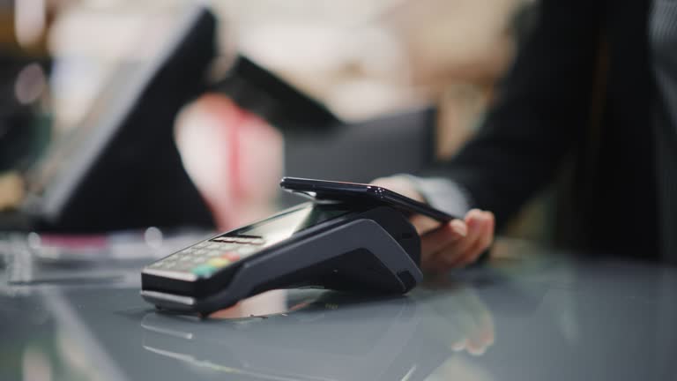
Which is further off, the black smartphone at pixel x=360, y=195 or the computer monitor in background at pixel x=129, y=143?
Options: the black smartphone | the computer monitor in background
the computer monitor in background
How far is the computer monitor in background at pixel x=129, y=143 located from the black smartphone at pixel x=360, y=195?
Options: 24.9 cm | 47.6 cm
47.6 cm
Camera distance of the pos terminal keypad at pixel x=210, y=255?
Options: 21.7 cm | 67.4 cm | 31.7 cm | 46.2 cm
46.2 cm
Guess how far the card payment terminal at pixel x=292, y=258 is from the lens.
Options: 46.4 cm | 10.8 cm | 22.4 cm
46.4 cm
